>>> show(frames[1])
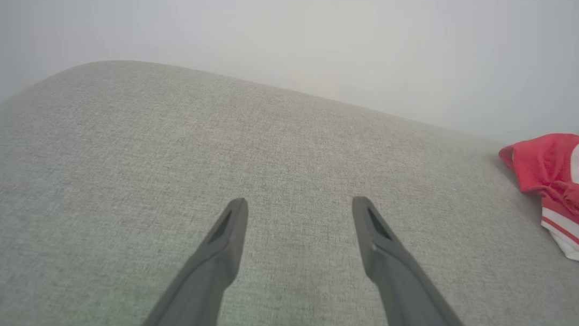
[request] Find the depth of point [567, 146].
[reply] 24.8 centimeters
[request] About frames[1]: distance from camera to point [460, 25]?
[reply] 46.0 centimeters
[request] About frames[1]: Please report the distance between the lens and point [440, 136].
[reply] 33.2 centimeters
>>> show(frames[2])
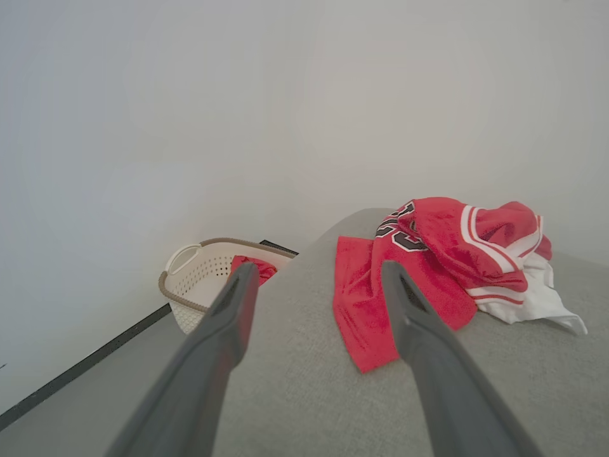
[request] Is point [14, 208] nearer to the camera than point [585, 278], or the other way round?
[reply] point [585, 278]
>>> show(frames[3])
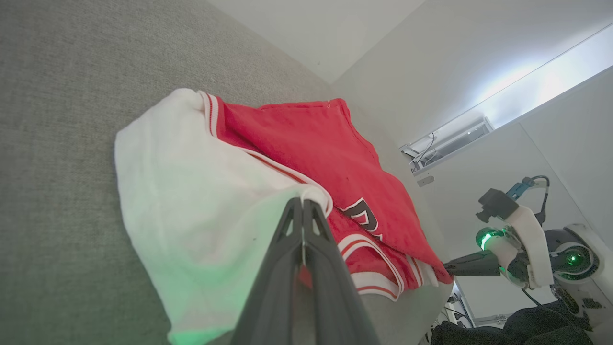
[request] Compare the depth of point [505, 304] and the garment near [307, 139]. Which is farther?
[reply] point [505, 304]
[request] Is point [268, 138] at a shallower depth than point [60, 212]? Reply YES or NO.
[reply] NO
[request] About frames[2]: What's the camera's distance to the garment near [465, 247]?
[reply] 30.9 centimeters
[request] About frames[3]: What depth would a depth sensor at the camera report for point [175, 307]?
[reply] 11.2 centimeters
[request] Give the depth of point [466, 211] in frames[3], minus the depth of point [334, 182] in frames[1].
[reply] 94.1 centimeters
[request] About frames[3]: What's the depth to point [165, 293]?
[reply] 11.4 centimeters
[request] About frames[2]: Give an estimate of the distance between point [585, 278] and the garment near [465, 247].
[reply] 20.7 centimeters
